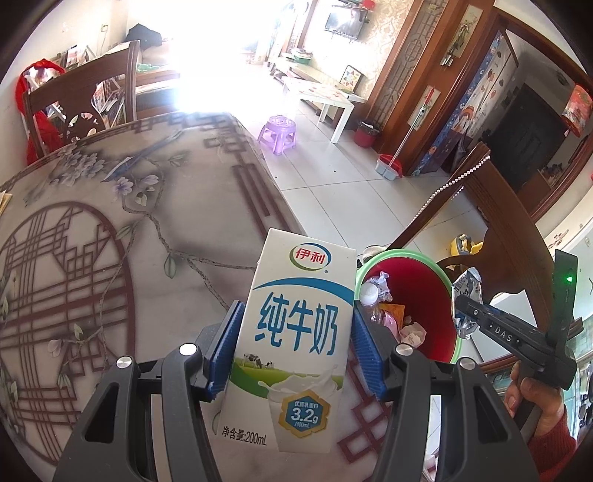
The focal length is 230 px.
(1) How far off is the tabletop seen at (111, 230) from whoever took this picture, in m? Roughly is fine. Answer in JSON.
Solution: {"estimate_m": 0.24}
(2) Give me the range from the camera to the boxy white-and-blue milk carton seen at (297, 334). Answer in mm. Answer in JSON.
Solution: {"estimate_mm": 92}
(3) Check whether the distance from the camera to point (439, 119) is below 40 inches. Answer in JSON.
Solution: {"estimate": false}
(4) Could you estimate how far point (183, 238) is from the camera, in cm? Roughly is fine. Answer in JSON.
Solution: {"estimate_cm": 27}
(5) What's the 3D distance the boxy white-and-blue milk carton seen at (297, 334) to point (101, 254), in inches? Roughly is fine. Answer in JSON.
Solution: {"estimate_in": 12}
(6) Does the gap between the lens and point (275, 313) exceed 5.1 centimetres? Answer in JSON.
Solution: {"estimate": true}
